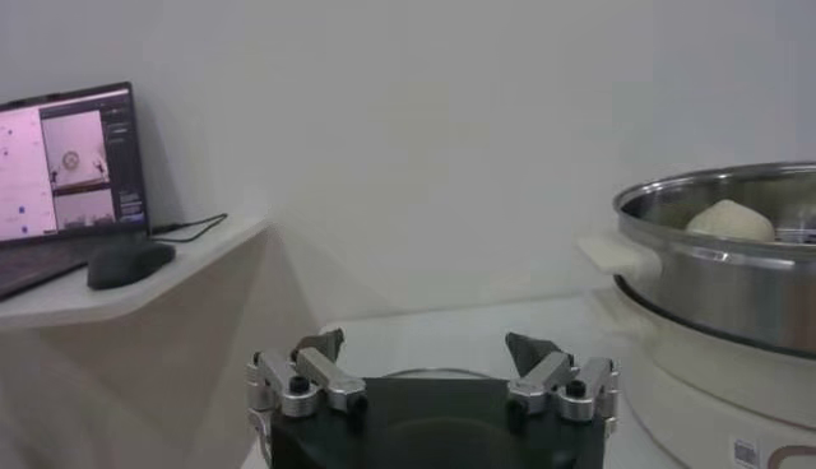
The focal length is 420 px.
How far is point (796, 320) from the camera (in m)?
0.26
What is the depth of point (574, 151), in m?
0.65
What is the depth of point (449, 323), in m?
0.69
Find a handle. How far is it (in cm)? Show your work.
Pixel: (619, 256)
Edge pixels: (581, 238), (657, 276)
Span in the image = √((657 − 581)² + (276 − 238)²) = 85 px
Real span ≈ 7.6 cm
Depth = focal length × real span / span in the image = 420 × 7.6 / 85 = 37.6 cm
